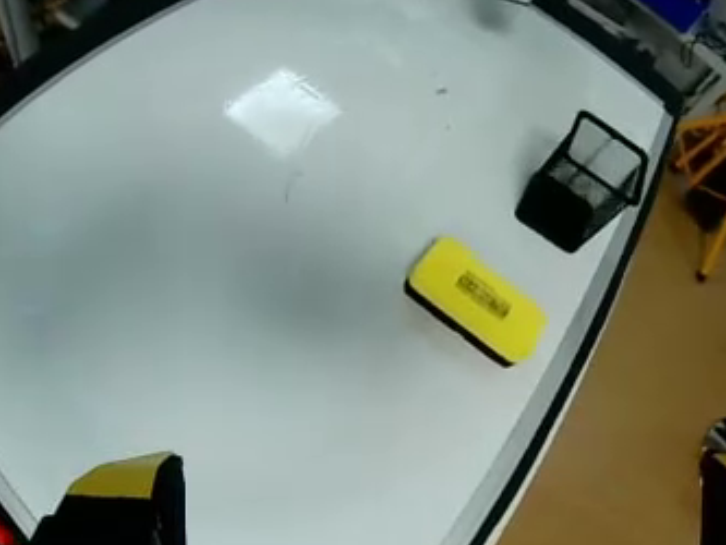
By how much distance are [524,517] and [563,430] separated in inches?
10.90

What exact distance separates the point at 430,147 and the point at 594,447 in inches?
43.51

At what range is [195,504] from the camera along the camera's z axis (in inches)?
10.51

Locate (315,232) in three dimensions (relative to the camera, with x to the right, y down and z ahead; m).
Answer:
(-0.039, -0.032, 0.371)

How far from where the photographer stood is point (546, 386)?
344 mm

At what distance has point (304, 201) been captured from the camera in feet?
1.251

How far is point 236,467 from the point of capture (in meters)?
0.284

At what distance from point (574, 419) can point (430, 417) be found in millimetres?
1048

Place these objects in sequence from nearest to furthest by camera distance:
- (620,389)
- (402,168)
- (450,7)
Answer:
(402,168)
(450,7)
(620,389)

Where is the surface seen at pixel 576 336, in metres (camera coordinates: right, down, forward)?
(0.185, 0.058, 0.369)

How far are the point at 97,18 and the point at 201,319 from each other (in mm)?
429

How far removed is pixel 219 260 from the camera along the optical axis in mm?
346

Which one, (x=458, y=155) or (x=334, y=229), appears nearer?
(x=334, y=229)

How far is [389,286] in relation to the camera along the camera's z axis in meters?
0.361

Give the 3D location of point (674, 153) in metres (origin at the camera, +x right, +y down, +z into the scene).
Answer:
(1.416, -0.558, 1.714)

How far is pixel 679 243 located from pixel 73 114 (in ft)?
6.390

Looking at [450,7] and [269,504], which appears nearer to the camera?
[269,504]

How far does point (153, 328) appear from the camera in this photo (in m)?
0.314

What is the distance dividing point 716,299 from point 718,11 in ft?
4.594

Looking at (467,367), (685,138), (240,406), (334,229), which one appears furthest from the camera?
(685,138)

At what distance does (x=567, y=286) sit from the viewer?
0.390 metres

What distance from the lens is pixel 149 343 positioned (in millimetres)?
309

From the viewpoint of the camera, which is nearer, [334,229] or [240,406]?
[240,406]
